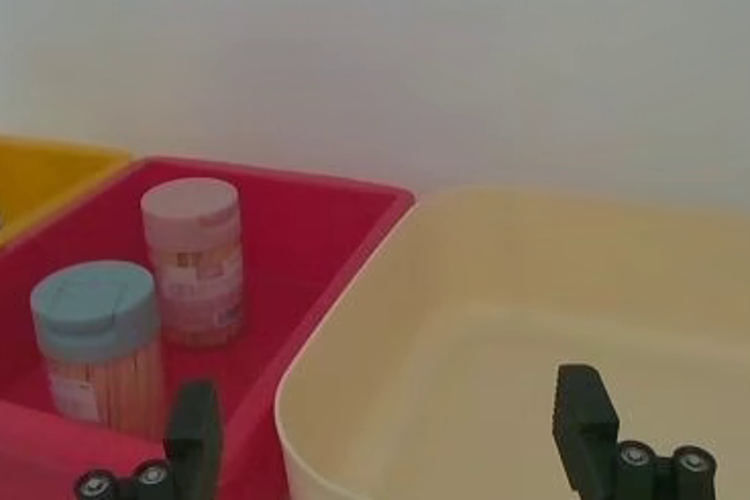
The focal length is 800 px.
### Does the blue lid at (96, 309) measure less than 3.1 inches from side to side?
yes

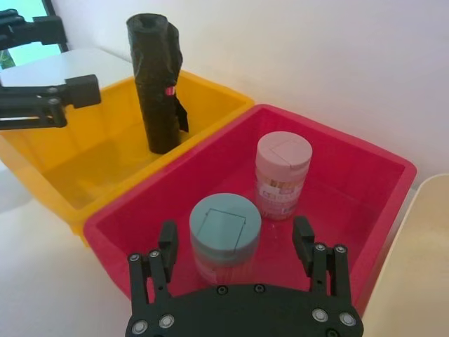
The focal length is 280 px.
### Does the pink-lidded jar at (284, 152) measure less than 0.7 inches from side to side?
no

